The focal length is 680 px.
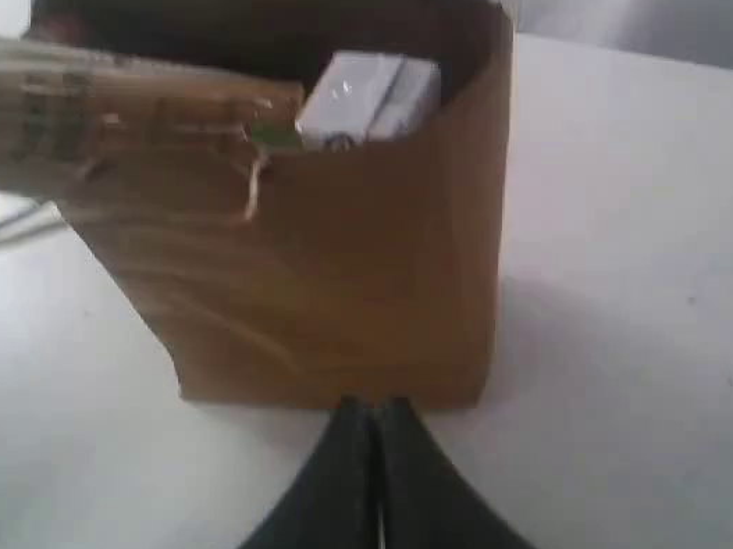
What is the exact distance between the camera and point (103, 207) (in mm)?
297

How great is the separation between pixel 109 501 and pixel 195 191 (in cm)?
25.1

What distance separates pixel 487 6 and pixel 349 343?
18.6cm

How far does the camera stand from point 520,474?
413 millimetres

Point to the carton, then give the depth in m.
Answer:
(363, 96), 0.246 m

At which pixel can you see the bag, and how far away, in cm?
(337, 271), 30.5 cm

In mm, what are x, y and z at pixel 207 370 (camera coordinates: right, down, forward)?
(-102, 61, 440)

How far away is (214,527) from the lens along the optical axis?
41.3 cm

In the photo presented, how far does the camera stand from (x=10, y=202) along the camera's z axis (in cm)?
66.7

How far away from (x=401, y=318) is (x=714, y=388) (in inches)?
9.03

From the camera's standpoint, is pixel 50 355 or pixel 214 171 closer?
pixel 214 171

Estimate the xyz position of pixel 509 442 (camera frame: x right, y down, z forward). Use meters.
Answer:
(0.089, 0.104, 0.428)

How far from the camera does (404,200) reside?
0.852 ft

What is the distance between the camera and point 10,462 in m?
0.460

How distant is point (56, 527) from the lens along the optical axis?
424mm

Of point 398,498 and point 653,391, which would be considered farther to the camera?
point 653,391

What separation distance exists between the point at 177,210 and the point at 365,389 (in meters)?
0.185

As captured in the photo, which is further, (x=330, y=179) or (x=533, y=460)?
(x=533, y=460)

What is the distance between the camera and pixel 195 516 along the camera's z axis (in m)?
0.419
